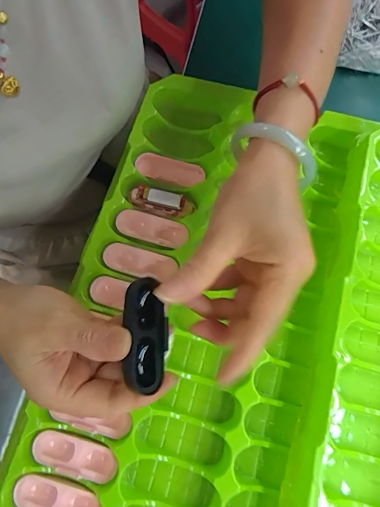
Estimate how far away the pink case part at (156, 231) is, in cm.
30.6
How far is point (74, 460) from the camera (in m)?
0.251
